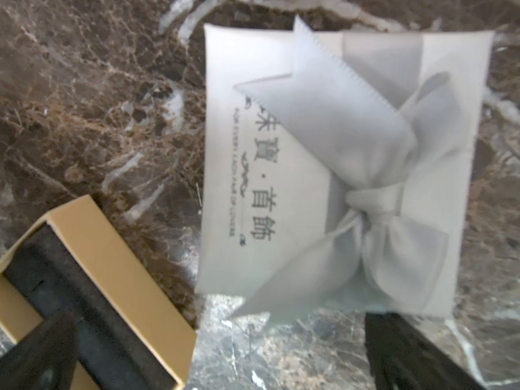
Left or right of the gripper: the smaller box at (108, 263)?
My answer: left.
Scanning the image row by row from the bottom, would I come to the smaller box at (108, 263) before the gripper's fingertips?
No.
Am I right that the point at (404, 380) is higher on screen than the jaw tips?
No.
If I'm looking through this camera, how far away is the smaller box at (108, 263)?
I'd estimate 11.6 cm.
